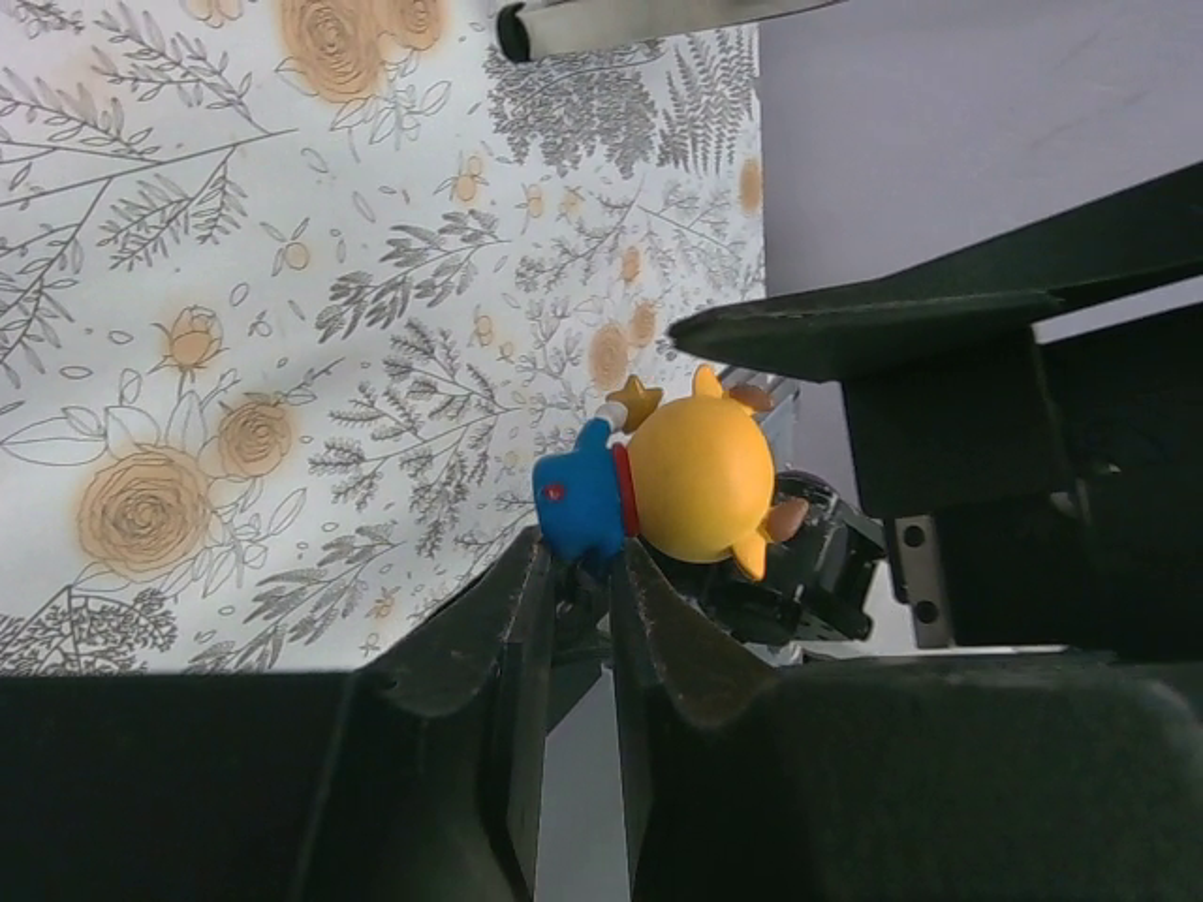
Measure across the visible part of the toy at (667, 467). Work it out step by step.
Actual span: about 4.0 cm
Endpoints: (543, 457), (774, 476)
Span in pixels = sqrt((774 - 543)^2 + (476 - 457)^2) = 232 px
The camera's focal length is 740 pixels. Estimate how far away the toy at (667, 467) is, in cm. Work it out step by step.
Distance from the camera = focal length * actual span / span in pixels = 740 * 4.0 / 232 = 12.8 cm
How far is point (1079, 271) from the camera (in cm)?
14.8
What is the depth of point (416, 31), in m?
0.279
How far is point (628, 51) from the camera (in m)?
0.392
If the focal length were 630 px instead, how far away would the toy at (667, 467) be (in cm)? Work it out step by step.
Distance from the camera = focal length * actual span / span in pixels = 630 * 4.0 / 232 = 10.9 cm
